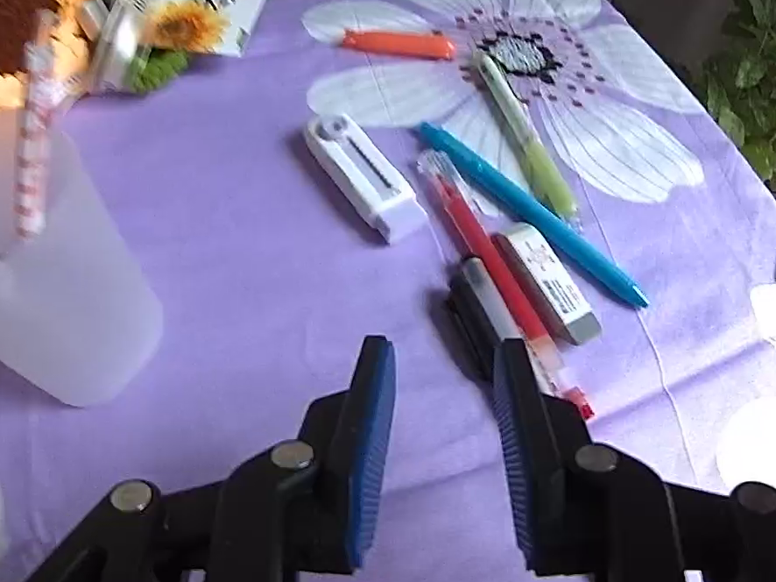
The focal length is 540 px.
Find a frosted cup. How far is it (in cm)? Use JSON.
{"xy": [29, 261], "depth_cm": 11.3}
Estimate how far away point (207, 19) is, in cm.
27.8
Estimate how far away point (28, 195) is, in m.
0.12
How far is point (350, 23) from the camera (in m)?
0.33
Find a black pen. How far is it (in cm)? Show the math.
Pixel: (471, 314)
Endpoints: (457, 329), (506, 308)
Size in the image = sqrt((506 - 457)**2 + (329 - 308)**2) = 53 px
Real size ~ 2.2 cm
Depth = focal length * real size / size in the image = 540 * 2.2 / 53 = 22.4 cm
